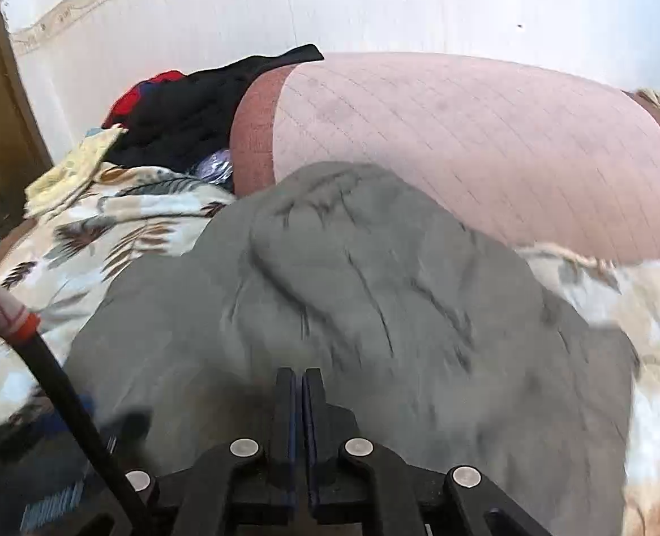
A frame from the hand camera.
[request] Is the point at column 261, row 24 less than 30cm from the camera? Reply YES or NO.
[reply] NO.
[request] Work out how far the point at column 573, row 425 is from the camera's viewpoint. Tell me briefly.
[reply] Estimated at 16.8cm.
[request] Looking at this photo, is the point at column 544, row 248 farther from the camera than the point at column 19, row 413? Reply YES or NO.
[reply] YES.
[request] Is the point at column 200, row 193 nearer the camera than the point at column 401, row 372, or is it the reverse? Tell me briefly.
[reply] That's the point at column 401, row 372.
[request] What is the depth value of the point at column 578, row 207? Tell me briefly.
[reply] It's about 36.7cm away.
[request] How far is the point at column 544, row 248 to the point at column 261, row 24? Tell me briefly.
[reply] It's about 66.8cm.
